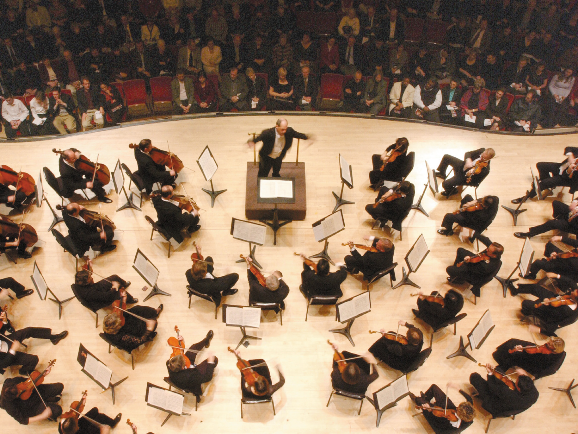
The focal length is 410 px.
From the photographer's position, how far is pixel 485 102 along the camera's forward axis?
8.73 m

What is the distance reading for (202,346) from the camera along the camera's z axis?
195 inches

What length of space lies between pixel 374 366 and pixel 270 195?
281 cm

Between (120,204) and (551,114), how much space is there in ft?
29.0

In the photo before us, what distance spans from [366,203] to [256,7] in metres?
5.81

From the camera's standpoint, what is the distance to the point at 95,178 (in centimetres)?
638

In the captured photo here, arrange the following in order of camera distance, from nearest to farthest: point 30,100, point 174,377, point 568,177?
point 174,377 → point 568,177 → point 30,100

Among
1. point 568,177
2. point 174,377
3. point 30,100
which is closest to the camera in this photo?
point 174,377

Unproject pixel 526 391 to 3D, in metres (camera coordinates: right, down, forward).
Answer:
(2.47, 1.81, 4.33)

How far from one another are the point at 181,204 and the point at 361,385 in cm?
335

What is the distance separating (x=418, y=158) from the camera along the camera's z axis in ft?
25.4

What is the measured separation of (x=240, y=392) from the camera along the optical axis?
485 centimetres

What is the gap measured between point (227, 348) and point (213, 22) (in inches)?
287

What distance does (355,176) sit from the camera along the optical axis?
7.42m

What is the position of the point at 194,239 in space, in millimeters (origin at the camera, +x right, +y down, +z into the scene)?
(-1482, 354, 6315)

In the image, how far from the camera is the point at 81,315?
5420 millimetres

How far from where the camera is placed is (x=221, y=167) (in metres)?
7.44

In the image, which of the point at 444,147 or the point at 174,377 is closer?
the point at 174,377

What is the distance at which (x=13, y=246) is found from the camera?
5669mm

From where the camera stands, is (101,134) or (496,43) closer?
(101,134)

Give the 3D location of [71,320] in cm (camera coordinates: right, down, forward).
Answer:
(-294, 140, 536)

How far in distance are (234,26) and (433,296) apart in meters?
7.35
